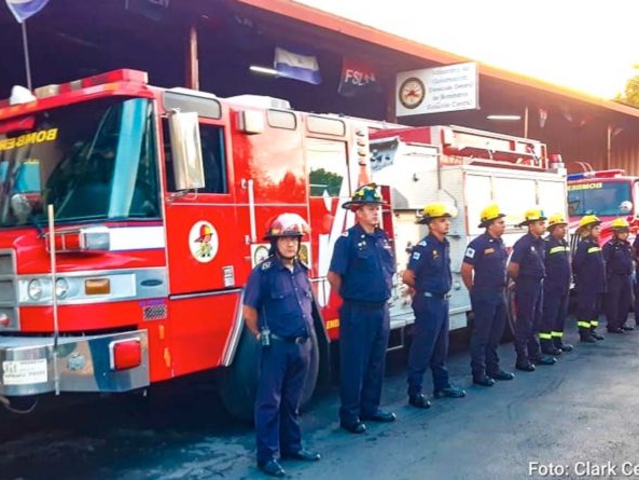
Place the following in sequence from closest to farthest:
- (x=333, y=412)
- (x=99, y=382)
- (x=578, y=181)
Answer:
(x=99, y=382), (x=333, y=412), (x=578, y=181)

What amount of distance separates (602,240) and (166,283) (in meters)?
8.74

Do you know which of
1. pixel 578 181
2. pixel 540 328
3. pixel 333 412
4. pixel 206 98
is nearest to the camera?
pixel 206 98

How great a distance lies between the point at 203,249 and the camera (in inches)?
211

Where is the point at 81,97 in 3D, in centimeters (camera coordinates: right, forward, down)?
(-161, 494, -96)

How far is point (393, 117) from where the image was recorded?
48.2ft

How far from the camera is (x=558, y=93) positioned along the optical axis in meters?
17.8

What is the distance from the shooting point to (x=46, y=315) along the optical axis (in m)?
4.57

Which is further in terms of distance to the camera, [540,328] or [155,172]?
[540,328]

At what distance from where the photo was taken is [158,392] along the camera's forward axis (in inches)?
291

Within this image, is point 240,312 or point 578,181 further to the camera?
point 578,181

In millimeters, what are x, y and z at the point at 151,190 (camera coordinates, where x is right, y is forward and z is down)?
(-1142, 4980, -337)

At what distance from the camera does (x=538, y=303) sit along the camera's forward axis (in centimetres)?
847

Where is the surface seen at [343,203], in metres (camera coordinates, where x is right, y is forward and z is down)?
(0.22, 6.80, -0.34)

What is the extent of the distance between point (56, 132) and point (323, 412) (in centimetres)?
335

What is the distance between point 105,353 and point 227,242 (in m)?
1.38

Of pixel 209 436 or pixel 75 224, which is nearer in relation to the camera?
pixel 75 224

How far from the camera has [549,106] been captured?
65.5 feet

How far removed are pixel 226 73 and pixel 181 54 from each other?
1.79 metres

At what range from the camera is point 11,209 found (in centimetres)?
515

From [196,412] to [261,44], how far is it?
799cm

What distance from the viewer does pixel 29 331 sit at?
4673mm

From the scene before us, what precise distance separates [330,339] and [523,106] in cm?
1536
